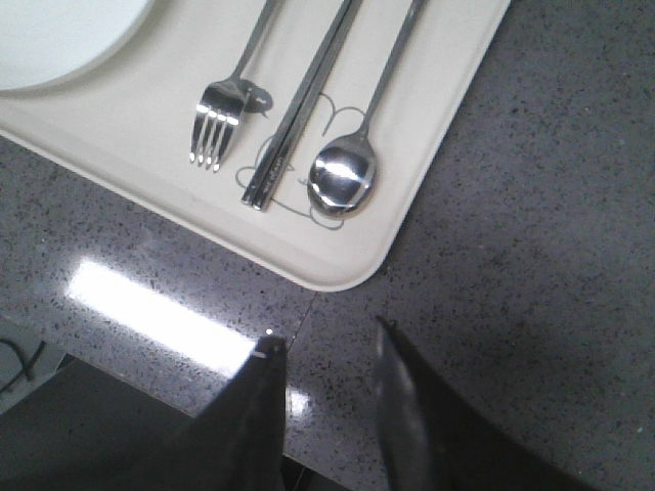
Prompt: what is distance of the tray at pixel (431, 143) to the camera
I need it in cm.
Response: 28 centimeters

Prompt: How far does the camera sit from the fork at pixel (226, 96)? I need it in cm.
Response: 28 centimeters

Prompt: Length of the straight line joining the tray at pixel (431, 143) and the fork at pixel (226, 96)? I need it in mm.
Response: 118 millimeters

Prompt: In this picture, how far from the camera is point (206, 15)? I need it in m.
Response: 0.30 meters

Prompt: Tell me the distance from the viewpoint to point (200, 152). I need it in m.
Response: 0.29 meters

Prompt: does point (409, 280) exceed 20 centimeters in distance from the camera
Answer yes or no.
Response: yes

